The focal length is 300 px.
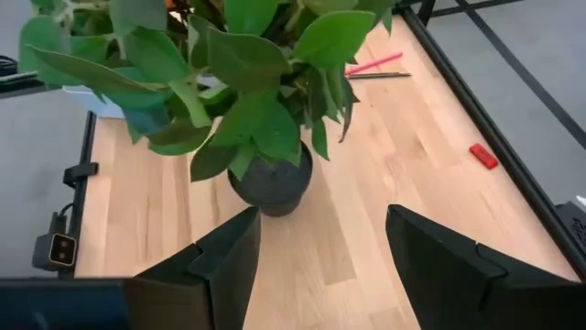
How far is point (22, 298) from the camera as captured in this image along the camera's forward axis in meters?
0.035

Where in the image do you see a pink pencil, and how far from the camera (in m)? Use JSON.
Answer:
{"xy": [375, 64], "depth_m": 0.638}

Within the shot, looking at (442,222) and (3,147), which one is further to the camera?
(3,147)

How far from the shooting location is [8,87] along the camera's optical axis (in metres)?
0.660

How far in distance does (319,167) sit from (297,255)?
0.514ft

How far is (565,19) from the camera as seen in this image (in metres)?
1.929

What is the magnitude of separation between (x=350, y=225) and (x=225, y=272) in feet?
1.370

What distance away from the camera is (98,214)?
49.8 centimetres

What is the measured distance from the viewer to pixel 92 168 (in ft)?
1.767

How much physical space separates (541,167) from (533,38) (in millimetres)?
985

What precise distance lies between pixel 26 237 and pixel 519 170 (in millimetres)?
1881

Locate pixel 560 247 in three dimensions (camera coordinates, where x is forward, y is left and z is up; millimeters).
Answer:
(427, -387, -117)

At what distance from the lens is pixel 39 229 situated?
4.559ft

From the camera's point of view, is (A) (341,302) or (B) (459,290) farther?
(A) (341,302)

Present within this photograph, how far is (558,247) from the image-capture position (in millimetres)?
429

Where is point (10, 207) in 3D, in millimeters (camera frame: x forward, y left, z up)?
(1452, 1402, -202)

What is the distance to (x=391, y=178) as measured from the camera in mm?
502
